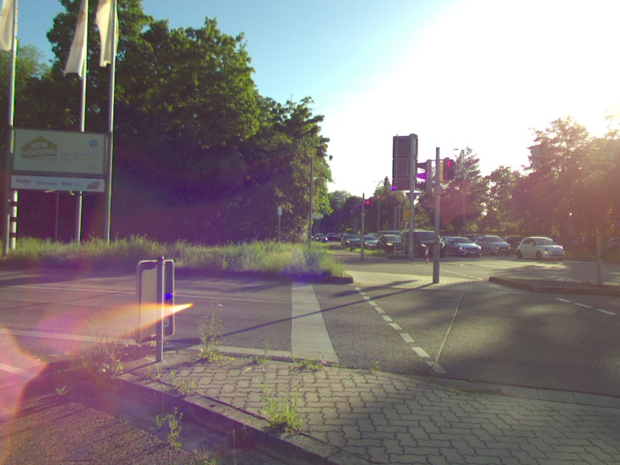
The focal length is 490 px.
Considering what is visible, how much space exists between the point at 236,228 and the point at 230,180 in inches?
144

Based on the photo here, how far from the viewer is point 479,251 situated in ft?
113

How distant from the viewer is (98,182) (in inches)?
700

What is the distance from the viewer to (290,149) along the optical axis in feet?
125

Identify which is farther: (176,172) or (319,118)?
(319,118)

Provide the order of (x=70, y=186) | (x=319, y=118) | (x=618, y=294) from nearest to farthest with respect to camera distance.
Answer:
(x=618, y=294) → (x=70, y=186) → (x=319, y=118)

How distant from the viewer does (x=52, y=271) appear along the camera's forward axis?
612 inches

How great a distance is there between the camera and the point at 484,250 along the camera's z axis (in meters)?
38.6

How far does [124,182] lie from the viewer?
1342 inches

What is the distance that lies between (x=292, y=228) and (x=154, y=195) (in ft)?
41.0

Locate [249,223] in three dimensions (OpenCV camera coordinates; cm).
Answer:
(-453, -68, 3657)

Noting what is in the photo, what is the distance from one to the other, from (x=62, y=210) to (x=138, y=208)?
6.79 meters

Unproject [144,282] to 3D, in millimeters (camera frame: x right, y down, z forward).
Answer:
(-4147, 1215, 12400)

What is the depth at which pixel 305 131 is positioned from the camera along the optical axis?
50132mm

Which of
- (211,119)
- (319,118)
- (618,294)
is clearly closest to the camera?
(618,294)

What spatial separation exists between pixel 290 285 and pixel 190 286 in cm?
240

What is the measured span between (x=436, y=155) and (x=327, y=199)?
37.2m

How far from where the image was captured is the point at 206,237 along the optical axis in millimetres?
35628

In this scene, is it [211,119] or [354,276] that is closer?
[354,276]

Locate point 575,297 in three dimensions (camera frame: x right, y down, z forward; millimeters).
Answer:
(5746, 1364, 10413)

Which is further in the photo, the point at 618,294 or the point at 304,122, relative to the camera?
the point at 304,122

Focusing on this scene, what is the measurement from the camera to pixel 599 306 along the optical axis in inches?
354

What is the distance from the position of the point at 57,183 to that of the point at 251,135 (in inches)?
788
